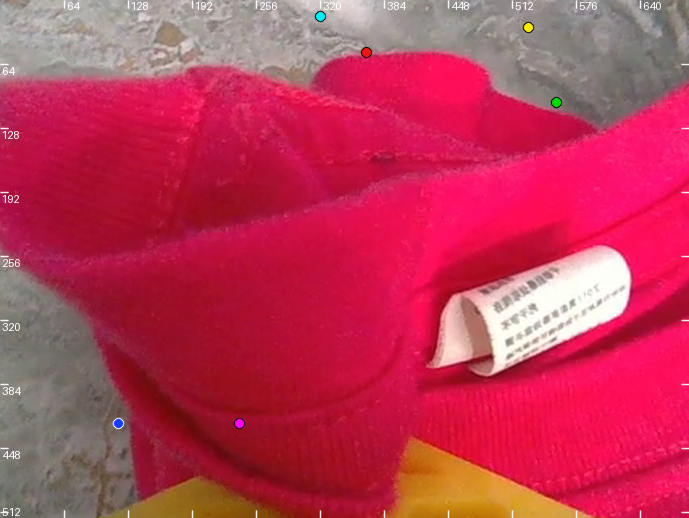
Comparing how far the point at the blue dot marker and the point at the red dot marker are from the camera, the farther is the point at the red dot marker.
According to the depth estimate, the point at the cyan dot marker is 13.8 cm from the camera.
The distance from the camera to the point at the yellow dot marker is 15.7 cm.
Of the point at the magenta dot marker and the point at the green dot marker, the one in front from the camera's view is the point at the magenta dot marker.
